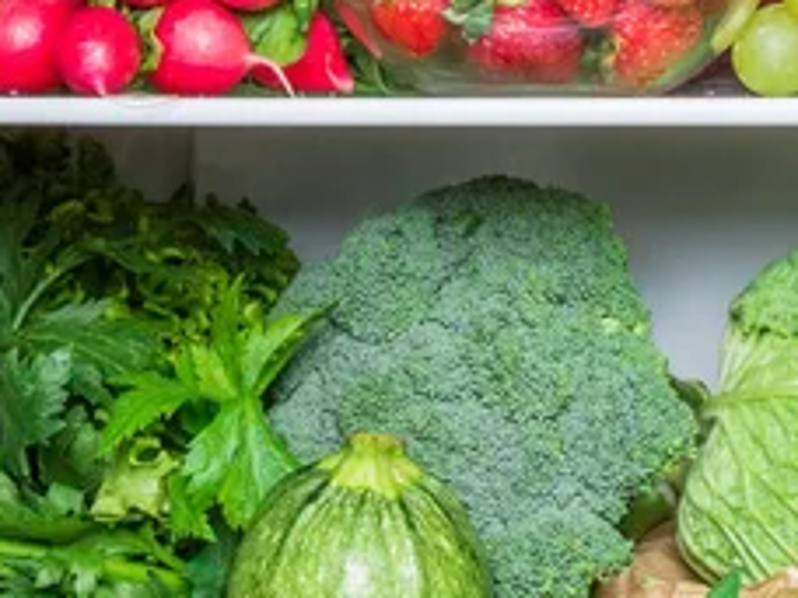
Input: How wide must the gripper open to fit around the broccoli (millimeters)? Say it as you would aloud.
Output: one hundred thirty millimetres
